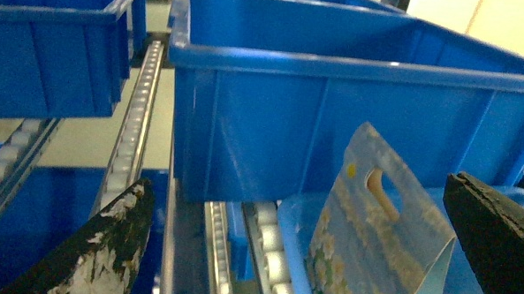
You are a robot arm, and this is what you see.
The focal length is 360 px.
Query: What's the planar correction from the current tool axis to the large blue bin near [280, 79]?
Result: Left by 0.1 centimetres, down by 6.4 centimetres
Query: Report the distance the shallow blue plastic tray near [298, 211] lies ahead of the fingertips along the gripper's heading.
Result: Roughly 18.9 centimetres
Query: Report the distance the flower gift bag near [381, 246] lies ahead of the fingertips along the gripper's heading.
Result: Roughly 7.5 centimetres
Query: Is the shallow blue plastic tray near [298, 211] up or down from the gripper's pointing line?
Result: Down
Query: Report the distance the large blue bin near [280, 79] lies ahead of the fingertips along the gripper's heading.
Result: Roughly 20.2 centimetres
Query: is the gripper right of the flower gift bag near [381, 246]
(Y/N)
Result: N
